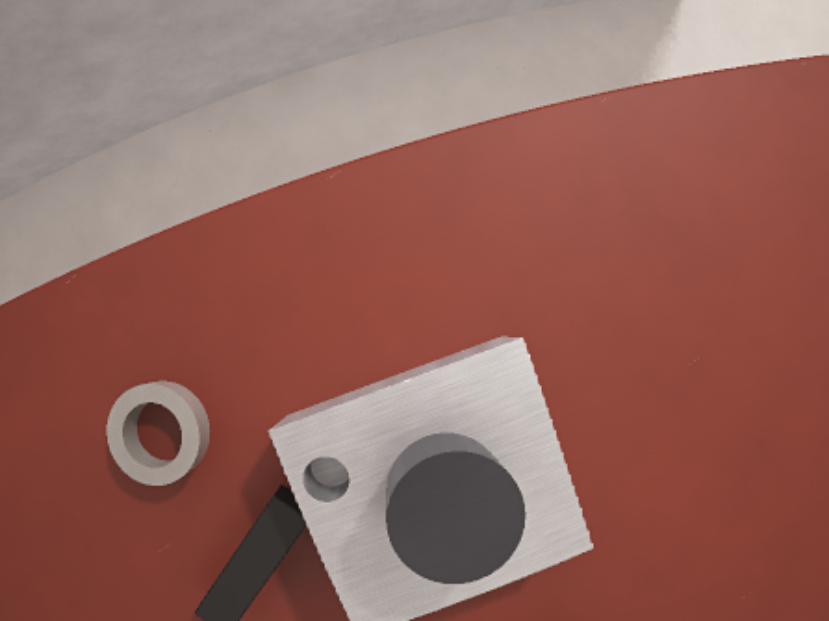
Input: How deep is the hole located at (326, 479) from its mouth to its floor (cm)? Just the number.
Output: 2.8
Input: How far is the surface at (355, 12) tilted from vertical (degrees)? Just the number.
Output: 0
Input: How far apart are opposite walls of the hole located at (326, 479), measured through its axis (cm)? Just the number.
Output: 2.0
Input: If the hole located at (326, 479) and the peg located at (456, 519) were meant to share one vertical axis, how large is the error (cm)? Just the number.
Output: 5.0
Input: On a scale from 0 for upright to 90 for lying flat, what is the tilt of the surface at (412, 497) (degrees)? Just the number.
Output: 90
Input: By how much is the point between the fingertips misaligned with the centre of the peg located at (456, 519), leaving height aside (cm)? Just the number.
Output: 1.6
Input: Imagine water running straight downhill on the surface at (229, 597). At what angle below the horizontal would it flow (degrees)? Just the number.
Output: 0
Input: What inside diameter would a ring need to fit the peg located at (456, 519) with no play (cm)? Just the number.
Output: 5.0
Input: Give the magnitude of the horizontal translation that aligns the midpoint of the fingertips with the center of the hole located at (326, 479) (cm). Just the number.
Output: 3.5
